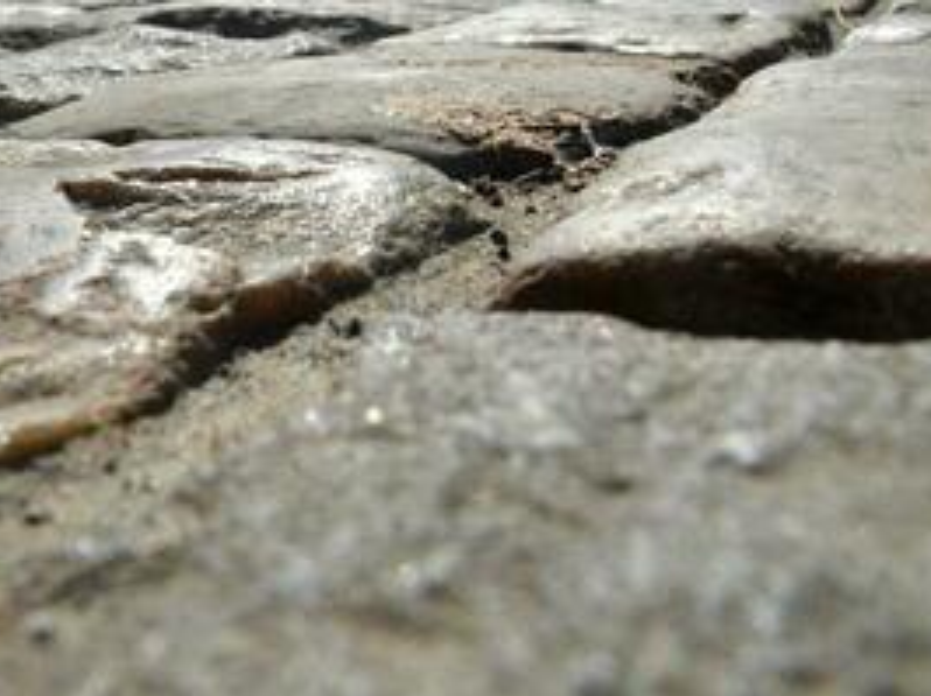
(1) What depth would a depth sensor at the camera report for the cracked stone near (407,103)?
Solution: 59.2cm
